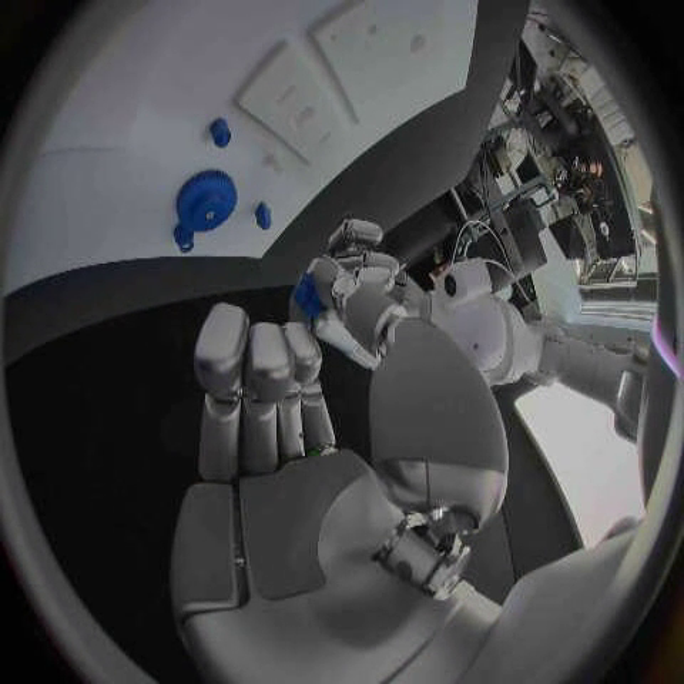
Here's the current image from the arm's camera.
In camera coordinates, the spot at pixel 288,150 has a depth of 6.1 inches.
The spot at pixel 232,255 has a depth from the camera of 10.7 inches.
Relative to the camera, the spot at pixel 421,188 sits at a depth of 15.6 inches.
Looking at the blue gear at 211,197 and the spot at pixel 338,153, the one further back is the spot at pixel 338,153.
